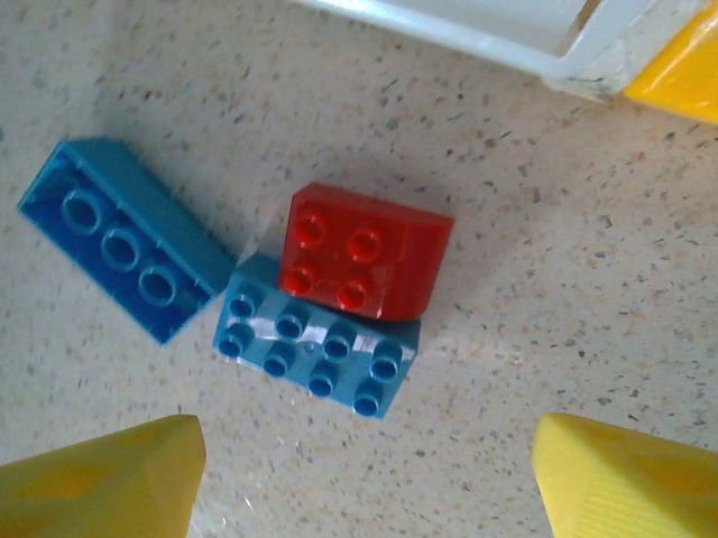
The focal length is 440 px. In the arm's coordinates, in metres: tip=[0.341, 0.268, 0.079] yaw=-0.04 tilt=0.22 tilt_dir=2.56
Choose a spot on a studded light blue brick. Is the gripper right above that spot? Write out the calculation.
Studded light blue brick: at (316, 348)
Going straight down, the gripper lands at: (394, 334)
Gap right in the image ~ -0.026 m
Gap up in the image ~ -0.007 m
Image right, in the arm's axes = (cos(yaw), sin(yaw)) = (cos(-0.04), sin(-0.04)) = (0.999, -0.040)
Image up, in the arm's axes = (-sin(yaw), cos(yaw)) = (0.040, 0.999)
Move = gap right * image right + gap up * image up = -0.026 * (0.999, -0.040) + (-0.007) * (0.040, 0.999) = (-0.026, -0.006) m
Goal = tip + move = (0.341, 0.268) + (-0.026, -0.006) = (0.315, 0.262) m
Distance to move = sqrt((-0.026)**2 + (-0.006)**2) = 0.027 m
Lined up (within 0.02 m)? 0.027 >= 0.02, so no
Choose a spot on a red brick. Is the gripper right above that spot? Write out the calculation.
Red brick: at (361, 252)
Going straight down, the gripper lands at: (394, 334)
Gap right in the image ~ -0.009 m
Gap up in the image ~ 0.028 m
Image right, in the arm's axes = (cos(yaw), sin(yaw)) = (cos(-0.04), sin(-0.04)) = (0.999, -0.040)
Image up, in the arm's axes = (-sin(yaw), cos(yaw)) = (0.040, 0.999)
Move = gap right * image right + gap up * image up = -0.009 * (0.999, -0.040) + 0.028 * (0.040, 0.999) = (-0.008, 0.028) m
Goal = tip + move = (0.341, 0.268) + (-0.008, 0.028) = (0.333, 0.296) m
Distance to move = sqrt((-0.008)**2 + 0.028**2) = 0.029 m
Lined up (within 0.02 m)? 0.029 >= 0.02, so no
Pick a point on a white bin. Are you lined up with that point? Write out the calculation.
White bin: at (482, 28)
Going straight down, the gripper lands at: (394, 334)
Gap right in the image ~ 0.019 m
Gap up in the image ~ 0.081 m
Image right, in the arm's axes = (cos(yaw), sin(yaw)) = (cos(-0.04), sin(-0.04)) = (0.999, -0.040)
Image up, in the arm's axes = (-sin(yaw), cos(yaw)) = (0.040, 0.999)
Move = gap right * image right + gap up * image up = 0.019 * (0.999, -0.040) + 0.081 * (0.040, 0.999) = (0.022, 0.080) m
Goal = tip + move = (0.341, 0.268) + (0.022, 0.080) = (0.363, 0.348) m
Distance to move = sqrt(0.022**2 + 0.080**2) = 0.083 m
Lined up (within 0.02 m)? 0.083 >= 0.02, so no
